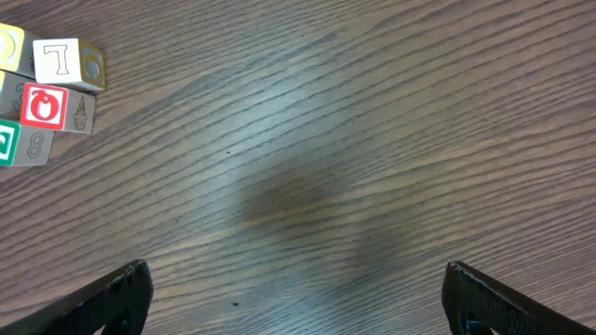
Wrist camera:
**Which way must you shift to be aligned with the white-topped cube @ (57,59): left or right?**
Looks like left.

**Measure the sideways offset of the red cube @ (44,105) from the jaws.**
For the red cube @ (44,105): 17 centimetres to the left.

**remaining fingertip advance to the white-topped cube @ (57,59)?**
I'd say 14 centimetres.

**How far ahead of the fingertips is the red cube @ (44,105), measured along the gripper's pointing direction?**
That'd be 13 centimetres.

